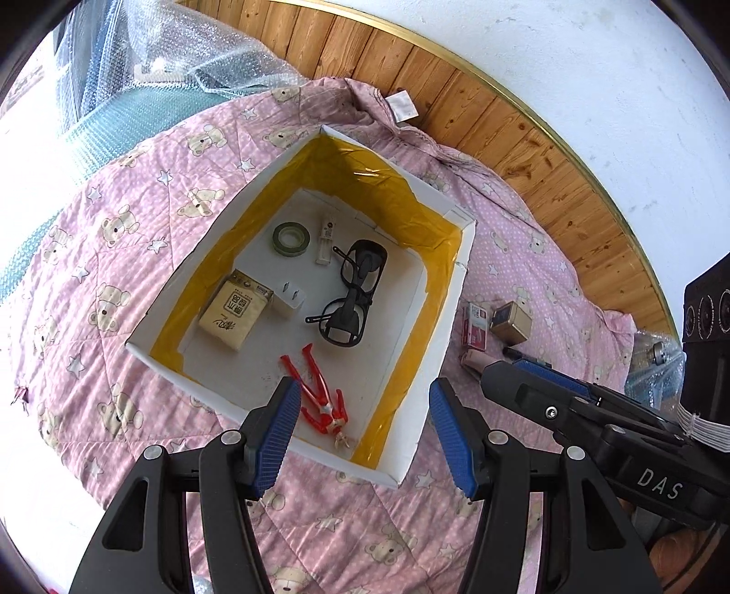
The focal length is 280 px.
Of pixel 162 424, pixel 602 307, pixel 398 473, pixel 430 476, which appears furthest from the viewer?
pixel 602 307

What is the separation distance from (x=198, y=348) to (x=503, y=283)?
0.495m

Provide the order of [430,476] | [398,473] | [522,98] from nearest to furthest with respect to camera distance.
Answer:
[398,473], [430,476], [522,98]

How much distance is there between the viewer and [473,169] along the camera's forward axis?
50.4 centimetres

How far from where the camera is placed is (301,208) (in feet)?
1.199

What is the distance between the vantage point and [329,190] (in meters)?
0.368

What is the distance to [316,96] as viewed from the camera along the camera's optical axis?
16.22 inches

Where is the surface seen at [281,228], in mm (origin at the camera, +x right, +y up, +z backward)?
(-107, 104, -340)

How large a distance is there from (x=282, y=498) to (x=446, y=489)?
0.208 metres

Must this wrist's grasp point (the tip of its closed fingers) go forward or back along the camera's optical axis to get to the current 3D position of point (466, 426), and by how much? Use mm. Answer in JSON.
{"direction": "back", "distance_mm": 46}

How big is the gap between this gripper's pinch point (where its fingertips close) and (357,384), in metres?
0.195

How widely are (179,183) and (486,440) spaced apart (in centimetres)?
44.9

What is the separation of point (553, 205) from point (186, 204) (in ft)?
2.274

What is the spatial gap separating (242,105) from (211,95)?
0.179 meters

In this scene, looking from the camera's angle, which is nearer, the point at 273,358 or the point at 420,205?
the point at 273,358

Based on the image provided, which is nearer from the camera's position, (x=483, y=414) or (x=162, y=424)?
(x=162, y=424)

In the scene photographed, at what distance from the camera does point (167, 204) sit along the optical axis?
0.989 ft

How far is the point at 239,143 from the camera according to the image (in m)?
0.351

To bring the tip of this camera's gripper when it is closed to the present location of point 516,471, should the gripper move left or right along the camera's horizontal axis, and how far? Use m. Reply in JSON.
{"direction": "right", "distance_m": 0.043}

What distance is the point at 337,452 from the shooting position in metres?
0.274

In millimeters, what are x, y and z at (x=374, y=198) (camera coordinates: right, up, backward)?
(13, 148, -353)

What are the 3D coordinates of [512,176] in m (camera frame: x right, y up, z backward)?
(0.316, 0.284, -0.493)

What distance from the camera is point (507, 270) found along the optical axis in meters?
0.493

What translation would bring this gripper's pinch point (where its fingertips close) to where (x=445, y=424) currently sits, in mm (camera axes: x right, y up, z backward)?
(30, -8, 35)

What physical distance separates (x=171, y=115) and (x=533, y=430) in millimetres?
913

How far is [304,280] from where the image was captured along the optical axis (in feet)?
1.105

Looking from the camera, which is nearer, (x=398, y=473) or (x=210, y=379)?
(x=398, y=473)
